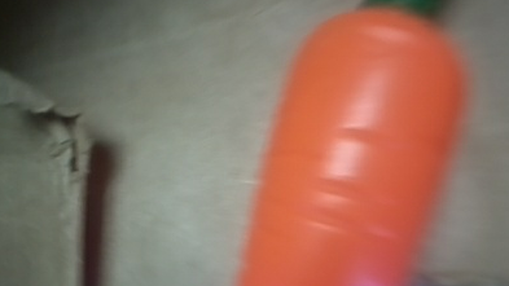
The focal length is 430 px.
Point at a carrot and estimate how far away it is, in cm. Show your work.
Position in the image: (373, 96)
Endpoints: (262, 176), (427, 222)
Size in pixels = √((427 - 262)² + (222 - 176)²) = 171 px
Actual size ≈ 2.5 cm
Distance = focal length · actual size / size in pixels = 430 · 2.5 / 171 = 6.3 cm
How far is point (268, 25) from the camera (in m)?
0.083
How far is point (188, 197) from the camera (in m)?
0.080
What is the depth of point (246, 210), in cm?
7.9
